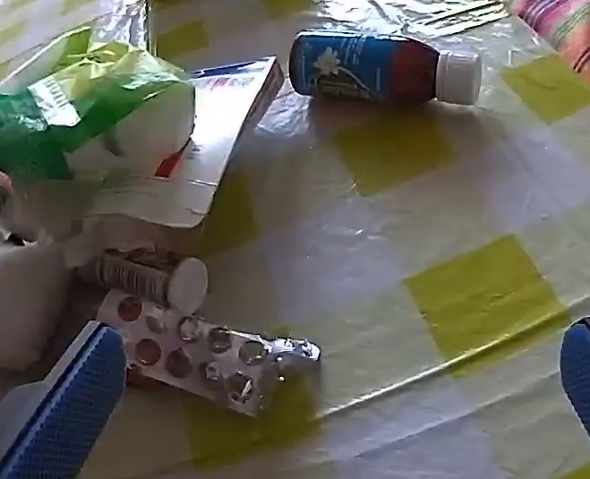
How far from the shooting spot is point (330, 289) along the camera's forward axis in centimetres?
25.5

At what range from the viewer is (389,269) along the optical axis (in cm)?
25.3

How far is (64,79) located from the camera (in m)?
0.224

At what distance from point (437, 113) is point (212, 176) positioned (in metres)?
0.145

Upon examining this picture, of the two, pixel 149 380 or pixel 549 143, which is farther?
pixel 549 143

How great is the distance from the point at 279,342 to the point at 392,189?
0.104 metres

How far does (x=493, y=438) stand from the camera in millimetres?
192

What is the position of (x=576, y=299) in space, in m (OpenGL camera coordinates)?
(0.120, -0.028, -0.215)

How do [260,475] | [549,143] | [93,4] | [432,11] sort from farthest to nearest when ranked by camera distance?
[93,4] → [432,11] → [549,143] → [260,475]

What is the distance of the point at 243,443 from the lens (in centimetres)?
21.9

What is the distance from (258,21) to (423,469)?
0.370 meters

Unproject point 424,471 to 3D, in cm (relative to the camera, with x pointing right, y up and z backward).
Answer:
(4.7, -8.9, -19.2)

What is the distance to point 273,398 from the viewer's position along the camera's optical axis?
0.748 ft

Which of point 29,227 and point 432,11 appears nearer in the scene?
point 29,227

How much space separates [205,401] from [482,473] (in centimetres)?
12.0

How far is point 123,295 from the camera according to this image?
240 millimetres

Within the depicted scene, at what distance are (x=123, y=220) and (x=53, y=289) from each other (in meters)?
0.072

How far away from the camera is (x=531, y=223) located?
0.806 feet

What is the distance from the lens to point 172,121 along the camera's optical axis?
22.8 cm

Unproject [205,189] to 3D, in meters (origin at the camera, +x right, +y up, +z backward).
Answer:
(-0.039, 0.021, -0.236)

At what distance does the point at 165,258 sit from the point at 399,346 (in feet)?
0.375

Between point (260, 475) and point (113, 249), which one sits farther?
point (113, 249)

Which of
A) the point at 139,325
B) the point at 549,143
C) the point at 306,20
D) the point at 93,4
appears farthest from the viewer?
the point at 93,4
